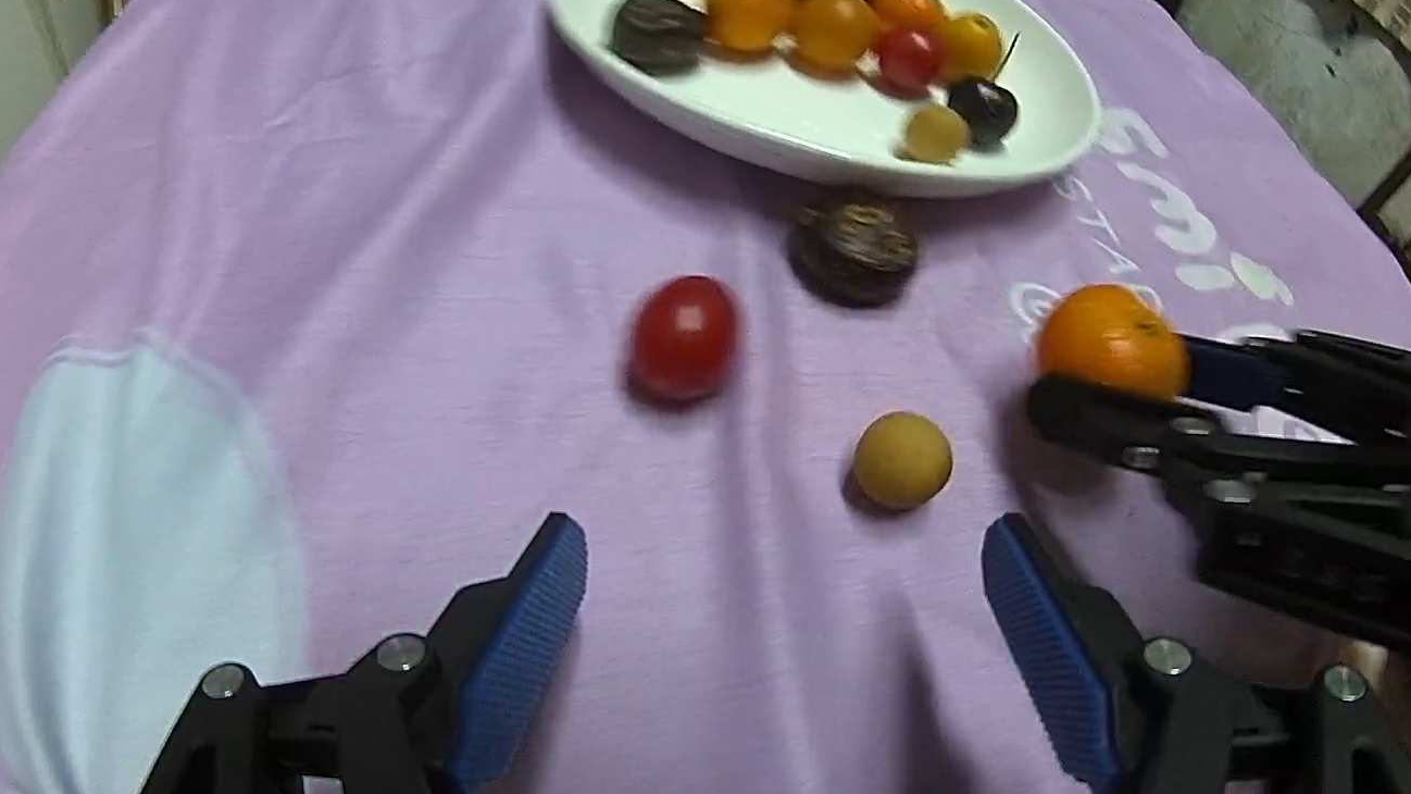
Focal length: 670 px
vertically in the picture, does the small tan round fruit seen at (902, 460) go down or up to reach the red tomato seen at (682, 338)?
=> Up.
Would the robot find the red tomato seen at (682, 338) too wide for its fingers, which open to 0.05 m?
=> No.
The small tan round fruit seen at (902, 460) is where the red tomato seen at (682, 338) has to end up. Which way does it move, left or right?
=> Right.
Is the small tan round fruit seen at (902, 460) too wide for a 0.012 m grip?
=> Yes.
